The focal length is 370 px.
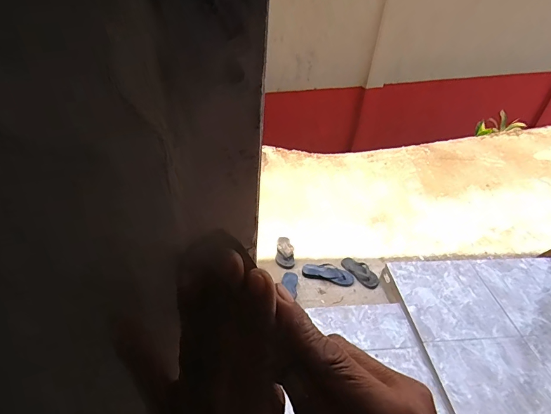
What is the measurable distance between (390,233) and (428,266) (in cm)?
47.0

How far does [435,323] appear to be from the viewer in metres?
1.375

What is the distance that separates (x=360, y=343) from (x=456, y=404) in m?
0.339

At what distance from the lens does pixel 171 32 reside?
0.481ft

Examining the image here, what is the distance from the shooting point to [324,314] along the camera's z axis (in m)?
1.405

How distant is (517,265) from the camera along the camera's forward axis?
1638mm

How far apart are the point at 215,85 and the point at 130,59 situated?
0.036m

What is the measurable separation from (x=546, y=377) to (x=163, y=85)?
5.152 ft

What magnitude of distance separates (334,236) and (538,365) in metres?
1.090

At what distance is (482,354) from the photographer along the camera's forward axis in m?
1.282

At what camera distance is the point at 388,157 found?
2552mm

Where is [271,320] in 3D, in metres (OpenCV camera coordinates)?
(-0.002, 0.065, 0.209)

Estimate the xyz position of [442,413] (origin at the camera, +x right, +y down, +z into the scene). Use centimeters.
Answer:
(52.5, 64.8, 115.0)

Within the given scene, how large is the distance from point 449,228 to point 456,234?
47 millimetres

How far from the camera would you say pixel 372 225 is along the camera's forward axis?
2.094m

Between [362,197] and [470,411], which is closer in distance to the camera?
[470,411]

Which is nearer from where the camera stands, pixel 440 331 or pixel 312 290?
pixel 440 331

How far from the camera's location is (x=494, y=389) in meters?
1.193

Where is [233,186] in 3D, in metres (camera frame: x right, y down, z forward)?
(-0.022, -0.011, 0.194)

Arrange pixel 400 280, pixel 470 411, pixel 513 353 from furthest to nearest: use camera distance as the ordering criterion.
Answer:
pixel 400 280 → pixel 513 353 → pixel 470 411

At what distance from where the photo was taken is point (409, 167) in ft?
8.090

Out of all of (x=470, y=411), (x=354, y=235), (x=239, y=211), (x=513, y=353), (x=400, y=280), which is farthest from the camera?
(x=354, y=235)

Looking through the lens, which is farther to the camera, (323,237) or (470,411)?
(323,237)
